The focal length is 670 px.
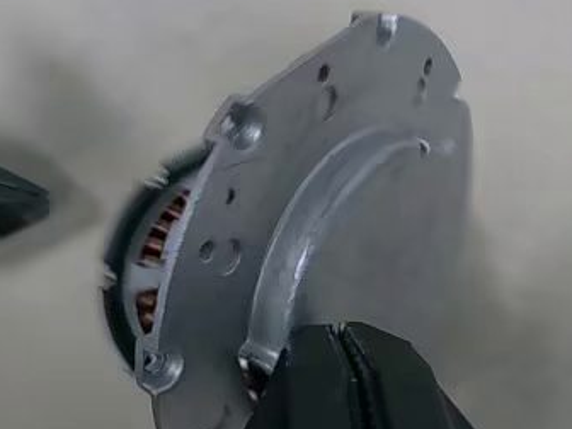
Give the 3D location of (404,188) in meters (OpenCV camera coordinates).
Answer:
(0.021, -0.004, 0.120)

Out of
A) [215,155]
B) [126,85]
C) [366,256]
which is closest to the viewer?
[215,155]

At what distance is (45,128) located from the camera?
0.27 m

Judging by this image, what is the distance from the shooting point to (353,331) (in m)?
0.09

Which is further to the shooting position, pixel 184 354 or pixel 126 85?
pixel 126 85

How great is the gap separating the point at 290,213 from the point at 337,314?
0.02 meters

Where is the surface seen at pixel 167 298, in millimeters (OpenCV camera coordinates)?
(-16, 11, 90)

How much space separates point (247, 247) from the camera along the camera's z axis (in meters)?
0.10

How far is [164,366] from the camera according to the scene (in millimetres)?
91

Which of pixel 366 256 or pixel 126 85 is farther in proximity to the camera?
pixel 126 85

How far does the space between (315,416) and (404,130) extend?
0.06 m

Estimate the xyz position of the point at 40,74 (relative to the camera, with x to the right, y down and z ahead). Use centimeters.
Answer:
(-10.2, -5.8, 28.0)

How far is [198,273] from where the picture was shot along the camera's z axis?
93 mm

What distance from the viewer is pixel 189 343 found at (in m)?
0.09

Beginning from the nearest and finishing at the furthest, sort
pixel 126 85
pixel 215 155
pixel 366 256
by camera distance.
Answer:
pixel 215 155, pixel 366 256, pixel 126 85

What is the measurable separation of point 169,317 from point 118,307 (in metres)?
0.02

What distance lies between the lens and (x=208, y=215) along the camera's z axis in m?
0.09

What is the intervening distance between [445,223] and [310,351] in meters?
0.06

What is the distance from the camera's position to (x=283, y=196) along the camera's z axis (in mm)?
101

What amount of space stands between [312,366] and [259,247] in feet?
0.09

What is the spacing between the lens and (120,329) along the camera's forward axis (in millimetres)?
106

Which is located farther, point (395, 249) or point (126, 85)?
point (126, 85)
